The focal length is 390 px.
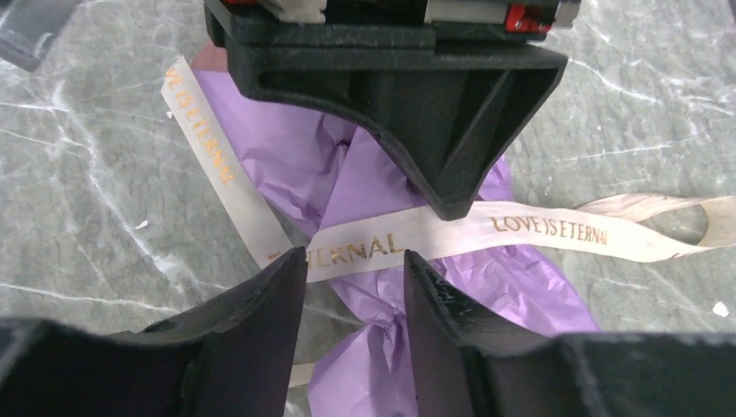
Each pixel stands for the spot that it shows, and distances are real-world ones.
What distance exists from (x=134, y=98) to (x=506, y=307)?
27.0cm

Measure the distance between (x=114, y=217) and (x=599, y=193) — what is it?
0.327m

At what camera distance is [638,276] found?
25.6 cm

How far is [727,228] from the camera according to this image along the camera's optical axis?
26.7cm

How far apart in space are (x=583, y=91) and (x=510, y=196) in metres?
0.115

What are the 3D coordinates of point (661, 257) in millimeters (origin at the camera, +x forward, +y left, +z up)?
(255, -197, -33)

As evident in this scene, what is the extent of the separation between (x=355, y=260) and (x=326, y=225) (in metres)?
0.023

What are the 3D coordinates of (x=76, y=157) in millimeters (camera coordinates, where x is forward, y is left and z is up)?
(255, 194, 34)

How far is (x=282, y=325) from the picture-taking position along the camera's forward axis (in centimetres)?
11.2

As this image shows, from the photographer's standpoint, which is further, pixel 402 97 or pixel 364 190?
pixel 364 190

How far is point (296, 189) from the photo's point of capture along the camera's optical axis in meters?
0.224

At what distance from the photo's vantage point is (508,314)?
17.5 centimetres

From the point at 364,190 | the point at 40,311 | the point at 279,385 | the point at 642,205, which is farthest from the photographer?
the point at 642,205

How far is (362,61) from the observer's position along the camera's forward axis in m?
0.090

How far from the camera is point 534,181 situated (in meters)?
0.267

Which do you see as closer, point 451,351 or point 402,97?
point 451,351

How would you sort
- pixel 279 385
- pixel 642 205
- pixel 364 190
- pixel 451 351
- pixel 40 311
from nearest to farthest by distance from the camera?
pixel 451 351
pixel 279 385
pixel 364 190
pixel 40 311
pixel 642 205

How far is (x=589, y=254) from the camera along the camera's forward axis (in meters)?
0.258

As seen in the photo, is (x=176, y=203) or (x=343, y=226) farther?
(x=176, y=203)

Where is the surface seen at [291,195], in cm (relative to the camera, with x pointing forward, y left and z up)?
(22.3, 4.4, 0.7)

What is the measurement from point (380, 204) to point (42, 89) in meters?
0.256

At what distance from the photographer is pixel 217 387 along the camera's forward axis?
6.5 cm
